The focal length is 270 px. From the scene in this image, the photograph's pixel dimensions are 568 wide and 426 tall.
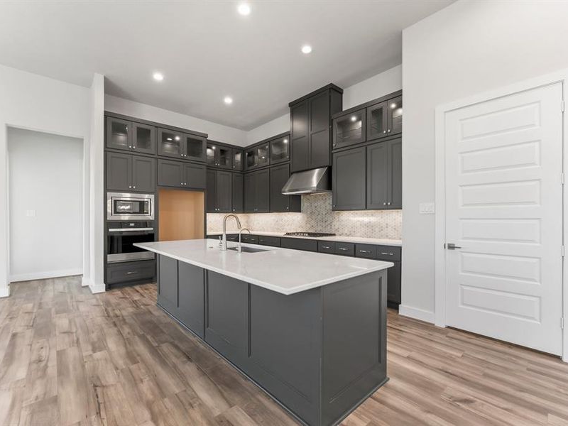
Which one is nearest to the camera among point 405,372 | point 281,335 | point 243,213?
point 281,335

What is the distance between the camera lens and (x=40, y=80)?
433cm

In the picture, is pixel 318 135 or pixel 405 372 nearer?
pixel 405 372

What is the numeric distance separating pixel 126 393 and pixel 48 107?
188 inches

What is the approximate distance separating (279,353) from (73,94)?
17.7 ft

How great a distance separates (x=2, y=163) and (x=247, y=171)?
4193 millimetres

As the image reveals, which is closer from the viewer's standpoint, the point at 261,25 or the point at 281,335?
the point at 281,335

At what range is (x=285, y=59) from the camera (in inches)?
152

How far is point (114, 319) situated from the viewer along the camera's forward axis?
3.18m

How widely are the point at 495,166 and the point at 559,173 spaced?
44cm

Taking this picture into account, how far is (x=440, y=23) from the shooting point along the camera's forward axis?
9.77ft

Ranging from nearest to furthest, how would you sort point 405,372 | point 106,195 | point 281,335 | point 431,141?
point 281,335
point 405,372
point 431,141
point 106,195

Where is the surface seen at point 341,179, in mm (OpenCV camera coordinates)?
(925, -534, 4415)

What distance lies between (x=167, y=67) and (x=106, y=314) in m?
3.51

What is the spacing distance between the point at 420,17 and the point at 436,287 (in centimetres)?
301

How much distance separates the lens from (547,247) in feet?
7.71

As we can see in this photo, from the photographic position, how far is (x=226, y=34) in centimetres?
332

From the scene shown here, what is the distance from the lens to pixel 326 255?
2321mm

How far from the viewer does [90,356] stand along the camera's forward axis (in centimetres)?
235

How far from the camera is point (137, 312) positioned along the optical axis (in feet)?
11.3

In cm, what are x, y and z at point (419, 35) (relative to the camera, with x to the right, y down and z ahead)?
(157, -205, 315)

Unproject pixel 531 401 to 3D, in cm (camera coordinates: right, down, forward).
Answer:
(160, 122, 177)
